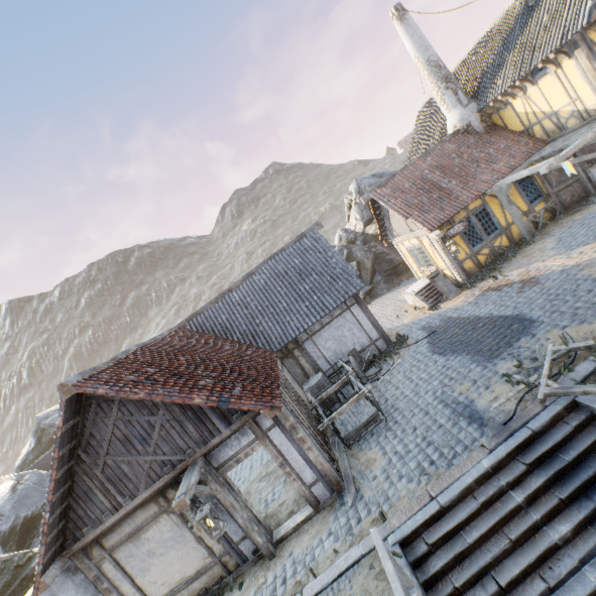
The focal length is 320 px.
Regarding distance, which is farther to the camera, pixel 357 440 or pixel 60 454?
pixel 357 440

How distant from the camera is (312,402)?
11.4 metres

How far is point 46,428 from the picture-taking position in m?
23.1

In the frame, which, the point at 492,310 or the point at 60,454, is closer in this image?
the point at 60,454

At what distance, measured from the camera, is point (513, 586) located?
5.15 metres

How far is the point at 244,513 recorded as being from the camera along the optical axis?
25.1 ft

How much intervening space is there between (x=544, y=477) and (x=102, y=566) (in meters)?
9.56

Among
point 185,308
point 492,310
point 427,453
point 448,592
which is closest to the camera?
point 448,592

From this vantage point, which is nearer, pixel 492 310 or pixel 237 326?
pixel 492 310

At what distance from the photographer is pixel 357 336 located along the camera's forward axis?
13.3 meters

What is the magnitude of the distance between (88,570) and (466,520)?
27.4 ft

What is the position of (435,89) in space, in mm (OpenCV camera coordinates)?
(6702, -10197, 15461)

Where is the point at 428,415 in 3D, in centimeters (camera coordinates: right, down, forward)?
(340, 307, 843)

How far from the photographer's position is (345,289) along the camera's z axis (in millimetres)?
12478

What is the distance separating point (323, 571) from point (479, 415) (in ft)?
15.2

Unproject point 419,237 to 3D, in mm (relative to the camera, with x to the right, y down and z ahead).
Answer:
(5584, -2800, 14729)

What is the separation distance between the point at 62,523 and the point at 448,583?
25.4 feet

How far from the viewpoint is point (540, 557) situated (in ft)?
16.9

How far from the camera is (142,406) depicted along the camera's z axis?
725 cm

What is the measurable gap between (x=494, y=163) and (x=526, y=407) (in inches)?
460

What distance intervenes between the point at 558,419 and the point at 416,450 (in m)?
2.93

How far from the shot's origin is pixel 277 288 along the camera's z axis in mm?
13548

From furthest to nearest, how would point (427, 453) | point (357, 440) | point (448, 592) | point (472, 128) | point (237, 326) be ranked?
point (472, 128) > point (237, 326) > point (357, 440) > point (427, 453) > point (448, 592)
